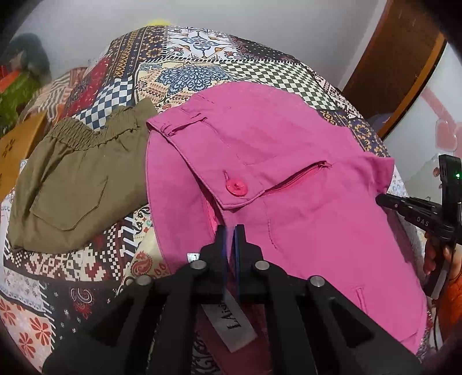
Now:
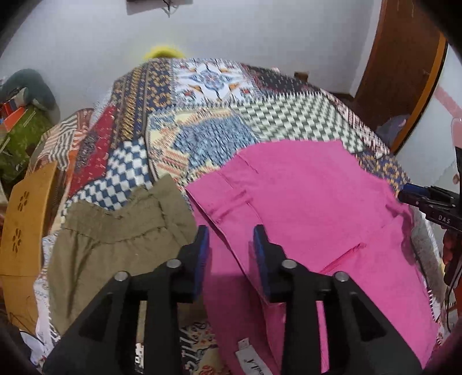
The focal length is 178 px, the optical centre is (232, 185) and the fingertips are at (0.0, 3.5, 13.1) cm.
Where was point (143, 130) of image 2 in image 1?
[133, 71]
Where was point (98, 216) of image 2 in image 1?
[79, 129]
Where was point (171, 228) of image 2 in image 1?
[142, 131]
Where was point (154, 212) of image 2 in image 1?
[129, 120]
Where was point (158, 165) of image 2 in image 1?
[141, 93]
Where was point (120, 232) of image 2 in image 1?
[95, 141]
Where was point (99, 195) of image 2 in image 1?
[83, 121]
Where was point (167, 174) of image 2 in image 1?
[147, 98]
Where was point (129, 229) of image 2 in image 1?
[104, 136]
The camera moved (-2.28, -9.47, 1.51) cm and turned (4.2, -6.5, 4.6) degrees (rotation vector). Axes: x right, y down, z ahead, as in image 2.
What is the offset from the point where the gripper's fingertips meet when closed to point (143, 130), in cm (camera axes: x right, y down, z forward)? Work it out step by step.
Match in image 1: (133, 71)
Lens distortion: too large to triangulate
Estimated depth ≈ 28.8 cm
Right of the camera ≈ -16.3 cm
Down from the camera ≈ -10.2 cm
Offset = (right, down, depth) - fingertips = (-16.3, -10.2, 28.8) - (0.0, 3.5, 13.1) = (-16.3, -13.7, 15.7) cm
Would closing now pinch that exact spot? no
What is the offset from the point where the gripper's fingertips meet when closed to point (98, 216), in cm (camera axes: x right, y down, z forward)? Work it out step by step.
Match in image 1: (79, 129)
Lens distortion: too large to triangulate
Estimated depth ≈ 19.4 cm
Right of the camera ≈ -18.8 cm
Down from the camera ≈ 4.3 cm
Offset = (right, down, depth) - fingertips = (-18.8, 4.3, 19.4) - (0.0, 3.5, 13.1) = (-18.8, 0.8, 6.3) cm
Would closing now pinch that exact spot? no
